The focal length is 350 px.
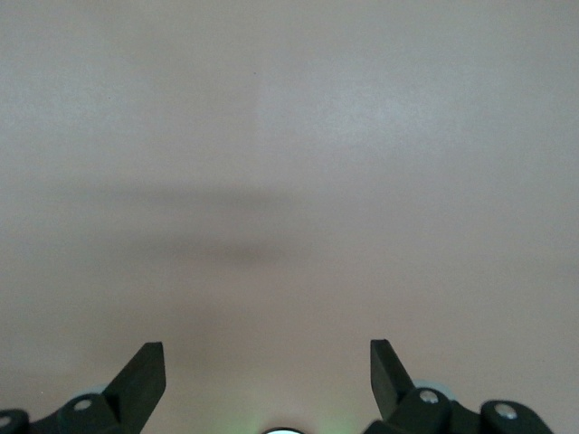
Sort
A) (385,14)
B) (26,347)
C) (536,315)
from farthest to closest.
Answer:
1. (26,347)
2. (536,315)
3. (385,14)

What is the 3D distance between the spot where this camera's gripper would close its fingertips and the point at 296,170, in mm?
449

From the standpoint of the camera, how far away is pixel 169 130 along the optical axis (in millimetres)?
590

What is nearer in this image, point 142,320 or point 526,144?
point 526,144

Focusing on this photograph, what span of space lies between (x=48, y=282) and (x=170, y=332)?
0.251 metres

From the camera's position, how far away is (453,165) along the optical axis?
0.573 meters

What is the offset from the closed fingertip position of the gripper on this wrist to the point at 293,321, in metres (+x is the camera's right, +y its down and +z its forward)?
(0.014, 0.130, 0.481)

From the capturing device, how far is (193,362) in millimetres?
675

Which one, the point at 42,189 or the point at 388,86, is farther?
the point at 42,189

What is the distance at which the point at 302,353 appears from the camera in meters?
0.657

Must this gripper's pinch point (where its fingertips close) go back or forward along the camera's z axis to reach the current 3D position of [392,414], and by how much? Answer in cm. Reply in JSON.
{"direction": "back", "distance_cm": 6.7}

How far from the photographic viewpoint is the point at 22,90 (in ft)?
1.943

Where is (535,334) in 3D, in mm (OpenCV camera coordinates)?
(436, 207, 621)

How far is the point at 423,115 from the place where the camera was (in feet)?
1.838

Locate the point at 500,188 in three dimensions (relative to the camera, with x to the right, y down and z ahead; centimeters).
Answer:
(34.6, -5.0, 57.5)

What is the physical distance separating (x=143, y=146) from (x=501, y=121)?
23.32 inches

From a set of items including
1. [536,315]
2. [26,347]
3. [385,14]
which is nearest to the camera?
[385,14]

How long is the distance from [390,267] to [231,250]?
283 mm

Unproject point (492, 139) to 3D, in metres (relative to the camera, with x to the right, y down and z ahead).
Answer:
(0.324, -0.127, 0.561)

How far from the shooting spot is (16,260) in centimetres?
65.6

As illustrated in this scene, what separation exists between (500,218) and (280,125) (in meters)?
0.400

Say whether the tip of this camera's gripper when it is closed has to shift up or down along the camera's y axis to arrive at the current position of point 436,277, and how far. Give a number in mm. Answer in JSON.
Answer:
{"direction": "down", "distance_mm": 43}

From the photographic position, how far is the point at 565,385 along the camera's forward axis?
63.6cm

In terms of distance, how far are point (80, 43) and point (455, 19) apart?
60.1 centimetres

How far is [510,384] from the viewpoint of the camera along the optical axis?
643 mm

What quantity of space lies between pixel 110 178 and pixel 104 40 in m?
0.227

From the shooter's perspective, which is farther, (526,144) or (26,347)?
(26,347)
